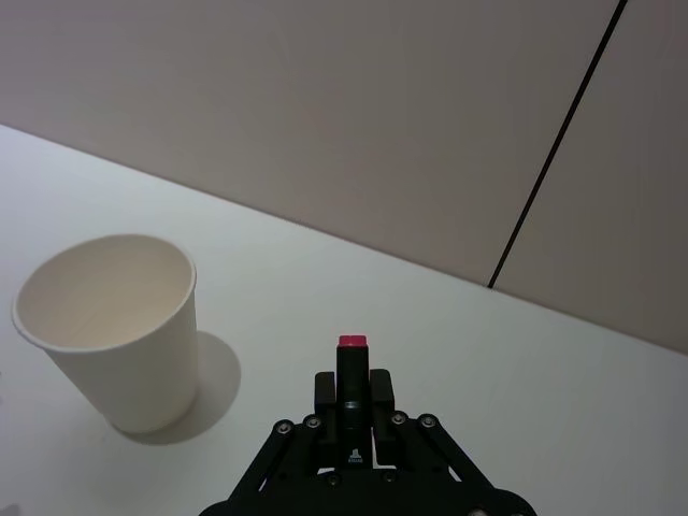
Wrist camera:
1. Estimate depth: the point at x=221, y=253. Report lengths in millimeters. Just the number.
416
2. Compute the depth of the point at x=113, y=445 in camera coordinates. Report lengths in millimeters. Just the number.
271
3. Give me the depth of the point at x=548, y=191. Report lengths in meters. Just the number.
0.333
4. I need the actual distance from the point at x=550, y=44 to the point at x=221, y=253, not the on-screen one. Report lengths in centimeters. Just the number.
32.1
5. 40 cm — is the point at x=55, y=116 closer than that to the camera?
no
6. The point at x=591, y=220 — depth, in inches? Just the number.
13.1
